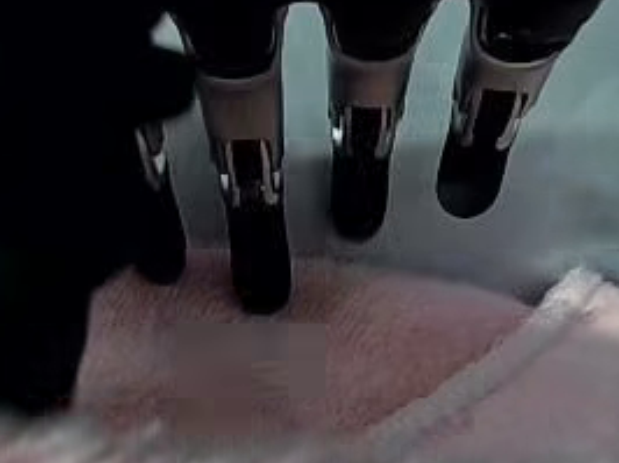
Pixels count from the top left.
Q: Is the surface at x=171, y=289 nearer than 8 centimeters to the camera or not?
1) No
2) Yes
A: 1
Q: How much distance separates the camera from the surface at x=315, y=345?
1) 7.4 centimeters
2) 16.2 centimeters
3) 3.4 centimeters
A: 2
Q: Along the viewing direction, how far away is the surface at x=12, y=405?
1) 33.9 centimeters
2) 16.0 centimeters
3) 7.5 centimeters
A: 3
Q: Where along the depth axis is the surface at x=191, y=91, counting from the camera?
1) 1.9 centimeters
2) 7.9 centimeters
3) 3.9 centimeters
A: 2
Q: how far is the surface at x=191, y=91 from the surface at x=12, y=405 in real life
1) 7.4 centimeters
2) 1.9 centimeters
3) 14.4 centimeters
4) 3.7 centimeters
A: 4
